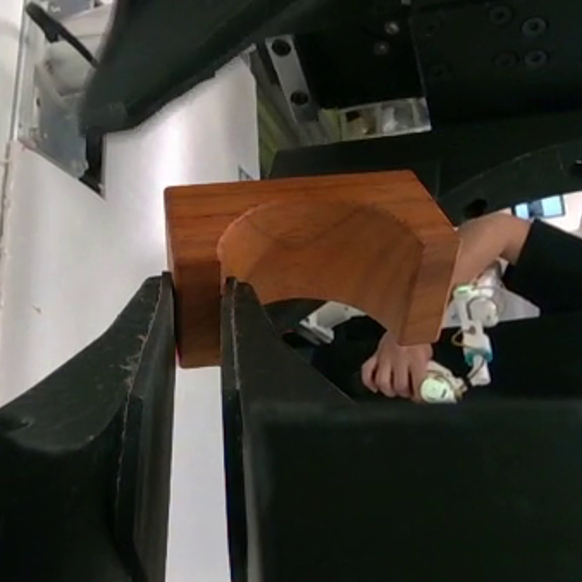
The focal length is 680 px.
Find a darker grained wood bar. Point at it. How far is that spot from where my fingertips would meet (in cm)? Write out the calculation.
Where the fingertips would meet: pixel (199, 293), depth ≈ 14.9 cm
Darker grained wood bar: pixel (367, 241), depth ≈ 15.5 cm
Forward = object depth - fingertip depth = 15.5 - 14.9 = 0.6 cm
Right of the fingertips ≈ 3.8 cm
Down from the fingertips ≈ -1.1 cm
Distance = √(forward² + right² + down²) = √(0.6² + 3.8² + (-1.1)²) = 4.0 cm
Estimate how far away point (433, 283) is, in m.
0.148
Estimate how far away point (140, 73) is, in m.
0.129
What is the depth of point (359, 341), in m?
1.166
